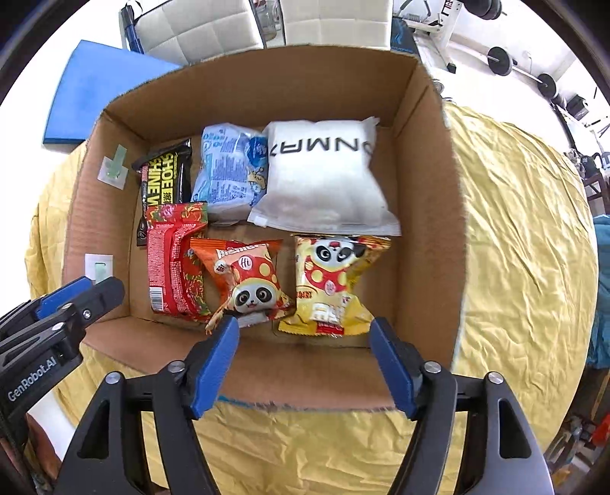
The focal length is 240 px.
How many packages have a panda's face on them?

Two packages have a panda's face on them.

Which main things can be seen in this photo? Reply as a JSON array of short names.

["cardboard box", "snack packets", "white pouch", "yellow cloth", "black and blue gripper jaws", "white cushioned seats", "barbell", "flat blue object"]

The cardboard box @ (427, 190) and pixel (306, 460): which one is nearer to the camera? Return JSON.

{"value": "cardboard box @ (427, 190)"}

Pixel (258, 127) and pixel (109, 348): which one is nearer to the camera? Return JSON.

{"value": "pixel (109, 348)"}

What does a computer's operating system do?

It manages the computer's hardware and lets other programs run on it.

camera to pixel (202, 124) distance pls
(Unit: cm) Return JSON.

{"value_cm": 22.3}

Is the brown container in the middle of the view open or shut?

It is open at the top.

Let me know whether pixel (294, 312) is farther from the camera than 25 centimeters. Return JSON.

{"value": false}

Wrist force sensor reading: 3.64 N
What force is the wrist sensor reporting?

3.64 N

